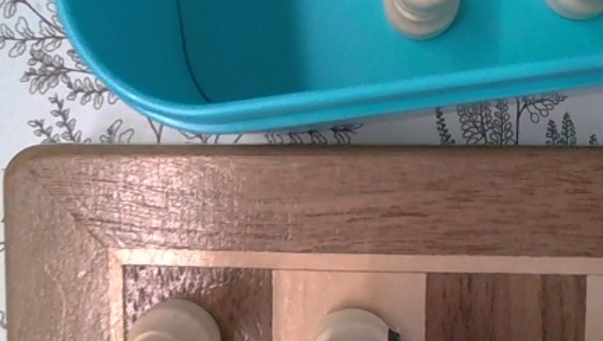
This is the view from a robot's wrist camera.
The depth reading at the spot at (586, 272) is 10.6 cm.
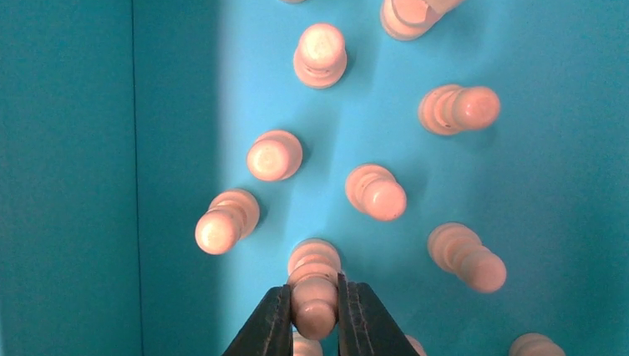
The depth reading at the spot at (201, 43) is 11.1 cm.
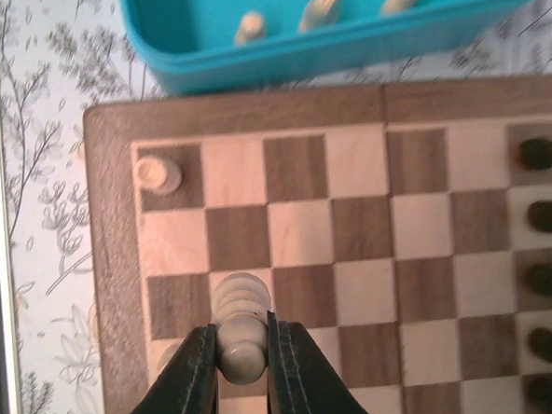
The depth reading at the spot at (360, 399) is 19.7 cm.
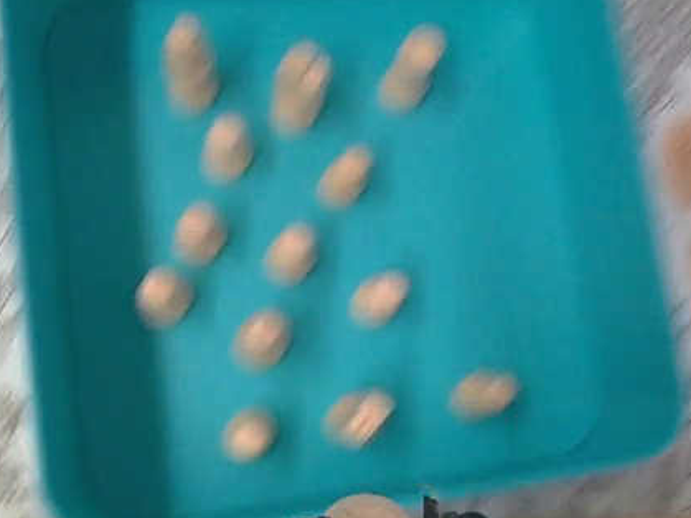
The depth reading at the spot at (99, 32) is 25.8 cm.
